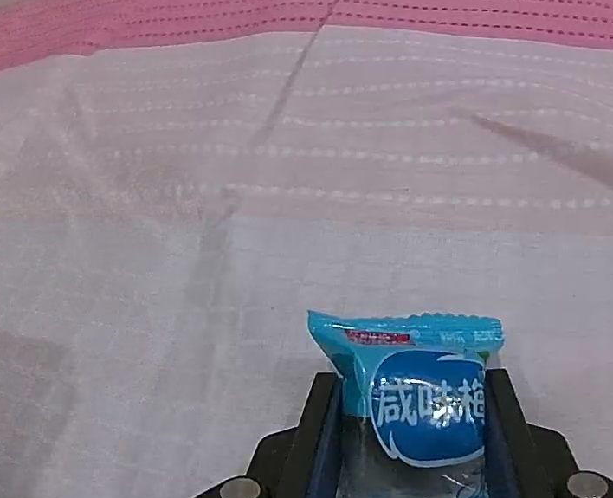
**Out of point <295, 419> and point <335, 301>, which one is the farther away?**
point <335, 301>

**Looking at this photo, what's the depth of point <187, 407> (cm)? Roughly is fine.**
13 centimetres

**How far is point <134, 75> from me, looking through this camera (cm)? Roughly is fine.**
26 centimetres

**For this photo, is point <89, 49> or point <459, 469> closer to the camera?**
point <459, 469>

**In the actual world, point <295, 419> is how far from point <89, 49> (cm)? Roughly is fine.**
27 centimetres

